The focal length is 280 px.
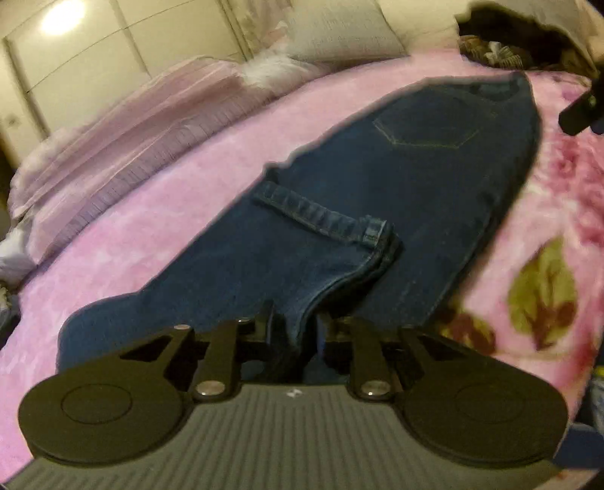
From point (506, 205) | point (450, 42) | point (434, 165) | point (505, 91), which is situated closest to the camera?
point (506, 205)

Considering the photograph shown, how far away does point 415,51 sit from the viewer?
2.758 ft

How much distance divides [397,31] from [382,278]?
1156mm

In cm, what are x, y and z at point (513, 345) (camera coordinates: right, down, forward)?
(10.5, 5.1, 9.6)

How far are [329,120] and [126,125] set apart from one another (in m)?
0.485

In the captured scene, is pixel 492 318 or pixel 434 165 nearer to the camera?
pixel 492 318

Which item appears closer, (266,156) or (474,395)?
(474,395)

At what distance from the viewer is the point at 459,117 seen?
9.69 inches

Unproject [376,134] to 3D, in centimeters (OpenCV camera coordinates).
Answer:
(9.0, -11.2, 28.0)

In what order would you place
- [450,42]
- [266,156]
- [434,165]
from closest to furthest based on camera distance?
[434,165]
[266,156]
[450,42]

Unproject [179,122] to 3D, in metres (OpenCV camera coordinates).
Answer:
(-0.288, -0.298, 0.635)

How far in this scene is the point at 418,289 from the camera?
12.9cm

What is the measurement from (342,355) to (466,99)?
0.344 metres

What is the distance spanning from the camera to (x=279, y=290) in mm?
166

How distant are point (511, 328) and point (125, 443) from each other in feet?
0.507

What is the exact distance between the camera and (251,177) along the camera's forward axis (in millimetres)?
414

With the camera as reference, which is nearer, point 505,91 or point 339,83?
point 505,91

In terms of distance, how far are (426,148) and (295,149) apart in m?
0.252

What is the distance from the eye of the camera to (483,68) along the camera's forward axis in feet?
1.602

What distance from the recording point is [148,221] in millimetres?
442

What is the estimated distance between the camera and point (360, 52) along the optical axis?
79.1cm

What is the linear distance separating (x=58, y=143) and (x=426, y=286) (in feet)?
2.647

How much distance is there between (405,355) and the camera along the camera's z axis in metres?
0.078
